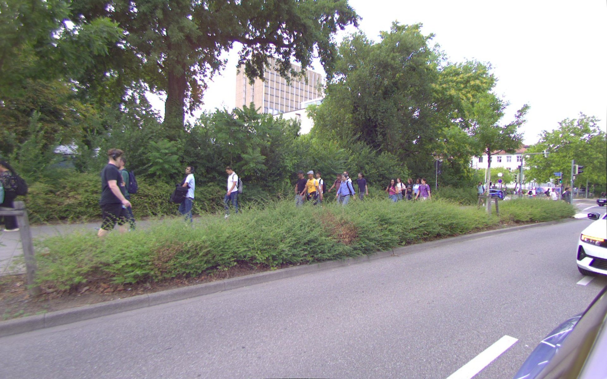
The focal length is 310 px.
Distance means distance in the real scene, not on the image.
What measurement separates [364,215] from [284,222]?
6.84 ft

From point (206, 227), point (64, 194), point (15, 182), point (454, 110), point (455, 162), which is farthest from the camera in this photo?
point (455, 162)

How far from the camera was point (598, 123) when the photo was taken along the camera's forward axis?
147ft

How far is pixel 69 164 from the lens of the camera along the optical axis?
9436mm

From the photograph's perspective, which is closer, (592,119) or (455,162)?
(455,162)

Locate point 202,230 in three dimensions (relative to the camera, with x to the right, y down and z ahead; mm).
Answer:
(-1480, 657, 4779)

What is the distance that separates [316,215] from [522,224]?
1012cm

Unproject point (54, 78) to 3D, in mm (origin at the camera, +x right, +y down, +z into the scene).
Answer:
(-3115, -1311, 3986)

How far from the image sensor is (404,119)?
2030 cm

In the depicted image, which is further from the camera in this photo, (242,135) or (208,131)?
(208,131)

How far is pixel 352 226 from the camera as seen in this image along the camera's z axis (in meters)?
6.46

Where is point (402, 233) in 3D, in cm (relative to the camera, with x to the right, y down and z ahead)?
(245, 110, 745)

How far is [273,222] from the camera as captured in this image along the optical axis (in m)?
6.27

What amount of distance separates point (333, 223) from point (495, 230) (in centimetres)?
732

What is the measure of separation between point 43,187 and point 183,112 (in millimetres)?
6697

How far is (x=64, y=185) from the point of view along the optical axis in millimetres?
9162

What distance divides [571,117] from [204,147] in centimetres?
5804

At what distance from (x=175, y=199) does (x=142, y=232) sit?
333cm

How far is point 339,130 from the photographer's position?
20.0 metres

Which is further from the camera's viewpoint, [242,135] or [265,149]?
[265,149]

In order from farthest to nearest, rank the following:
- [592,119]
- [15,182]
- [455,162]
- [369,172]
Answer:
[592,119], [455,162], [369,172], [15,182]

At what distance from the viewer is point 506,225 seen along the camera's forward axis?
11.5 metres

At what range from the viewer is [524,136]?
11.3 metres
